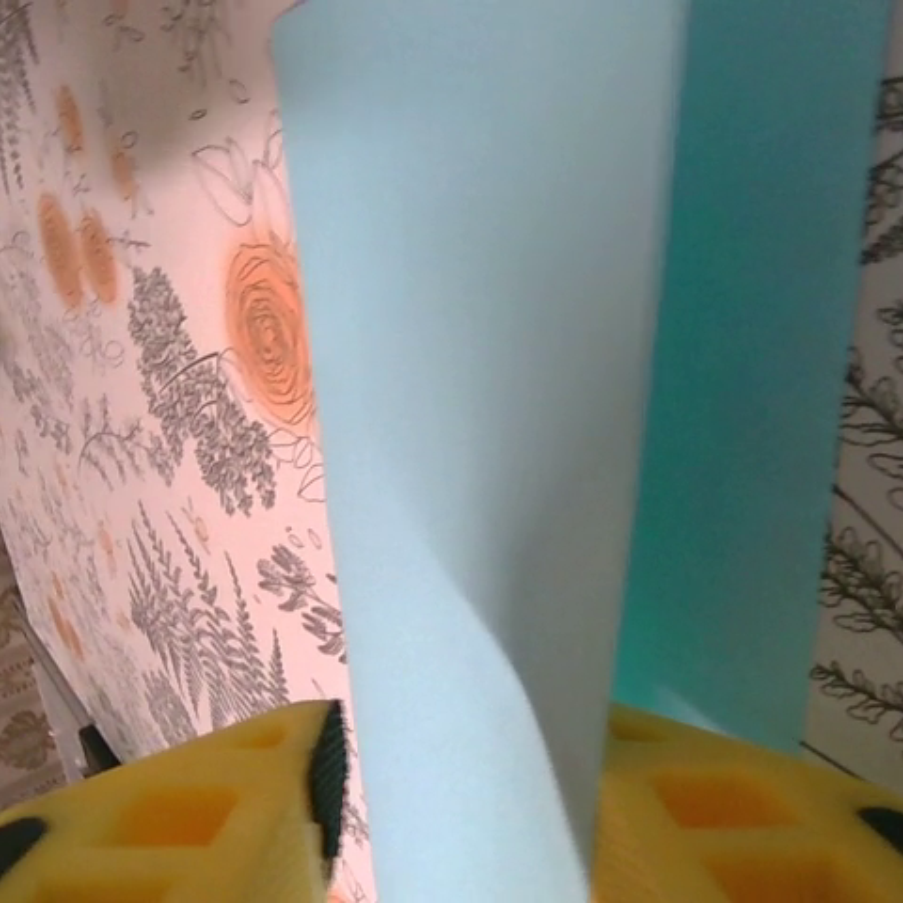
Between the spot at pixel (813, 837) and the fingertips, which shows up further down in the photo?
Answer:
the spot at pixel (813, 837)
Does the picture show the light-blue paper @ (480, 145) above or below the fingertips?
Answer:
above
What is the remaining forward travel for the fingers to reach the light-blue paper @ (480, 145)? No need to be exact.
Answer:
about 0.03 meters
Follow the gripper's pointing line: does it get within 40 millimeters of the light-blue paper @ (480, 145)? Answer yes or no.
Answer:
no
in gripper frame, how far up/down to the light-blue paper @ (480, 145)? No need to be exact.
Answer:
0.07 meters up
